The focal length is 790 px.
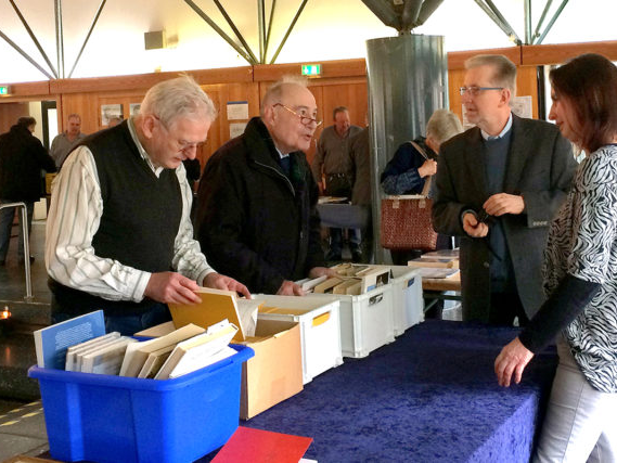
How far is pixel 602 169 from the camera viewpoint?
1.93m

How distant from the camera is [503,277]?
10.1ft

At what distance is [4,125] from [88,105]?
9.05 feet

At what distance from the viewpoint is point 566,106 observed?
2.08 m

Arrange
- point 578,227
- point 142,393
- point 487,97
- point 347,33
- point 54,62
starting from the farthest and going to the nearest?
point 54,62 > point 347,33 > point 487,97 > point 578,227 > point 142,393

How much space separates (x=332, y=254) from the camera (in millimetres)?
9623

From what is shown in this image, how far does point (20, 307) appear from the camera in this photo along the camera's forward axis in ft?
22.9

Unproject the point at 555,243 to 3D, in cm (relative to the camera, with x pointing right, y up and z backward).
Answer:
(67, -3, -212)

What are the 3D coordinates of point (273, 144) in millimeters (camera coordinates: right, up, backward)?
(-137, 344, -3132)

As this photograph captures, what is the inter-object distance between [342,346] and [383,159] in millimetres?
4150

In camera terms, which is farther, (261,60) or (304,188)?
(261,60)

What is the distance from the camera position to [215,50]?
12.5m

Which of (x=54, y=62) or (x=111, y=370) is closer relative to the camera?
(x=111, y=370)

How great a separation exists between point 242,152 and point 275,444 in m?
1.57

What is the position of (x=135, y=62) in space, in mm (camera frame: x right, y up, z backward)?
(-2879, 2807, -13136)

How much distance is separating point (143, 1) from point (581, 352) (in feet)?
39.7

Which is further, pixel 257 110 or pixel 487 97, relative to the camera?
pixel 257 110

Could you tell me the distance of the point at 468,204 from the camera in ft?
10.3

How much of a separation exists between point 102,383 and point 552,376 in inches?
51.5

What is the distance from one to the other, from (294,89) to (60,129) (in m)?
11.6

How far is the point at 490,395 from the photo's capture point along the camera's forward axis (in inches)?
83.0

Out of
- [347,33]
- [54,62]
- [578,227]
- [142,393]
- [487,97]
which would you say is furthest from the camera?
[54,62]

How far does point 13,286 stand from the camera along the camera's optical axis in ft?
26.4
